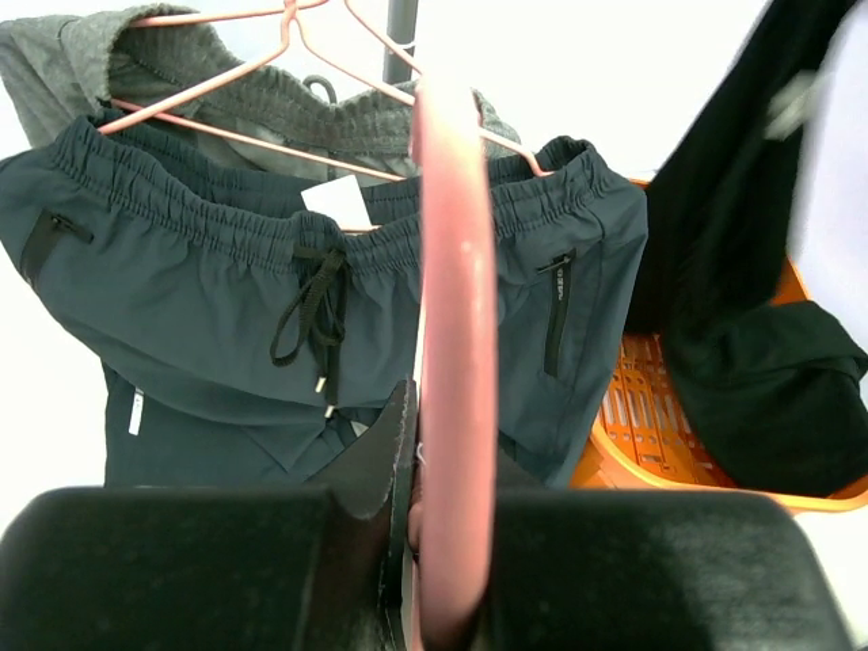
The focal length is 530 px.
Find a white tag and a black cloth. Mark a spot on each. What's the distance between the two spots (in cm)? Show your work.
White tag: pixel (339, 200), depth: about 33.1 cm
Black cloth: pixel (766, 376), depth: about 52.0 cm
Difference across the image: about 40.9 cm
Depth difference = 52.0 - 33.1 = 18.9 cm
Straight-line distance = sqrt(difference across the image^2 + depth difference^2) = sqrt(40.9^2 + 18.9^2) = 45.1 cm
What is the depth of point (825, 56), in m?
0.353
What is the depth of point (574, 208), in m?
0.300
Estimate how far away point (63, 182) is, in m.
0.298
